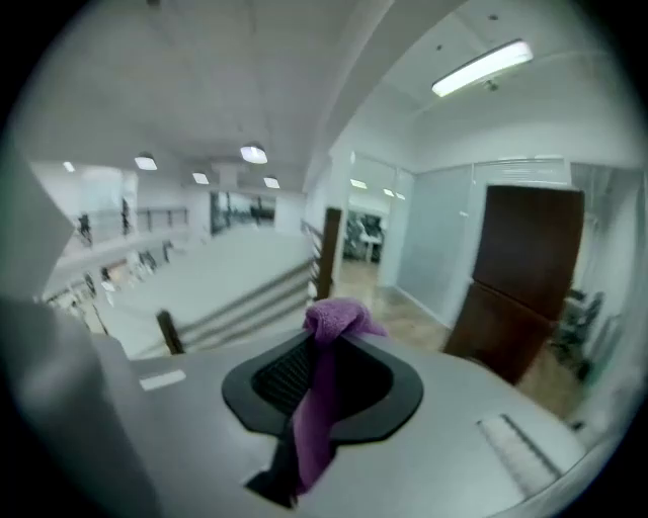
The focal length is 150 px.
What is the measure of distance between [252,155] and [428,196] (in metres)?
3.284

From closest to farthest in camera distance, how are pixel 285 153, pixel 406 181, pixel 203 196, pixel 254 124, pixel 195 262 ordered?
pixel 195 262 < pixel 406 181 < pixel 254 124 < pixel 285 153 < pixel 203 196

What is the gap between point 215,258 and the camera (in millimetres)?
1294

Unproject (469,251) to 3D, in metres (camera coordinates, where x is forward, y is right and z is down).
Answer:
(1.506, 1.784, -0.036)

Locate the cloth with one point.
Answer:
(326, 389)

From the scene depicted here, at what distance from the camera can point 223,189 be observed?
5516 mm

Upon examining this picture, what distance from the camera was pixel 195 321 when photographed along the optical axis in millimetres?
1359

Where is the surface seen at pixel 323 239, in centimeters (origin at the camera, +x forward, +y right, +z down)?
(134.3, -4.1, -13.4)

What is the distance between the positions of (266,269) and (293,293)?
0.360m

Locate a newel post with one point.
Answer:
[330,253]

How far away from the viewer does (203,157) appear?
13.934 feet

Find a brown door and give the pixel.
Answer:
(527, 284)

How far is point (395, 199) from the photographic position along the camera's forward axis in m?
2.534

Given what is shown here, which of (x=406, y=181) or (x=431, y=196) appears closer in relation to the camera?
(x=431, y=196)

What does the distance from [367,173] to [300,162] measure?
369.7 cm

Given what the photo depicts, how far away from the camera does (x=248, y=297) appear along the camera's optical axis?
1413 millimetres

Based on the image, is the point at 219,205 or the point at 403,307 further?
the point at 219,205

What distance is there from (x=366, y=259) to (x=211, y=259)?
4243 millimetres

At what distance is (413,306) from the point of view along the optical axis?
7.506 feet

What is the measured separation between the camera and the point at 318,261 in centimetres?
144.3
